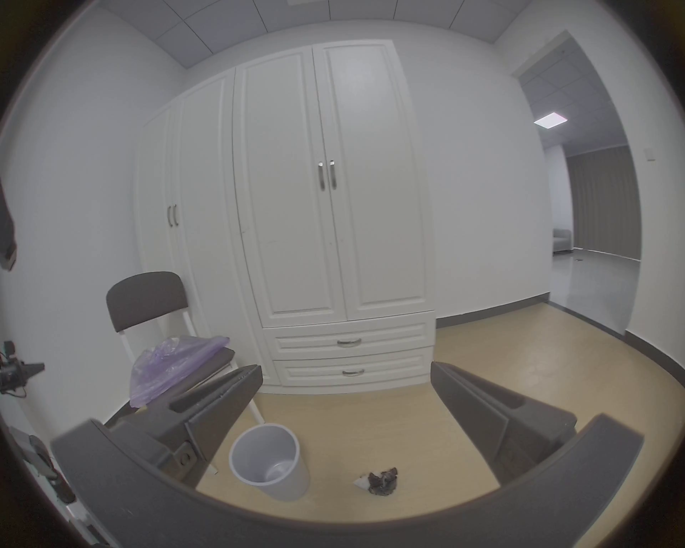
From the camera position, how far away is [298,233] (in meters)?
0.71

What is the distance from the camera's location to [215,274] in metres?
0.76

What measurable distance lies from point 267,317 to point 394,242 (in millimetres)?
641

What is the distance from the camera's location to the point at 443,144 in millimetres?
1078

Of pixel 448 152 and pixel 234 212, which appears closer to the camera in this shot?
pixel 234 212

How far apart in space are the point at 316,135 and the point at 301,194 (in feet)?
0.82

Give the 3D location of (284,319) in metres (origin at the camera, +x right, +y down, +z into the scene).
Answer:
(-0.258, 0.198, 0.794)

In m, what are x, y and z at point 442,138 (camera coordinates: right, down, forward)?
(0.735, -0.999, 1.067)

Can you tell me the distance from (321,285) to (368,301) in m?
0.21

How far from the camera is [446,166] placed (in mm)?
1115

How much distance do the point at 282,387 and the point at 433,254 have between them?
1015mm

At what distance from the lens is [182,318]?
81.7cm

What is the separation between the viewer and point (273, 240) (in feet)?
2.37

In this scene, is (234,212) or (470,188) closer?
(234,212)

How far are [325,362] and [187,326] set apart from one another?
0.73m

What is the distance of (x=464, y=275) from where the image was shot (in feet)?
4.21

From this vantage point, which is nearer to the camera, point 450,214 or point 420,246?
point 420,246

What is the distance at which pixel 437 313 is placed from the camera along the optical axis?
1350mm

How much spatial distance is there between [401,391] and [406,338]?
1.071 feet

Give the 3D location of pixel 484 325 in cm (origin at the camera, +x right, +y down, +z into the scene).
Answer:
(116.6, 42.1, 127.0)

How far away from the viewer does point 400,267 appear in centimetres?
73.1
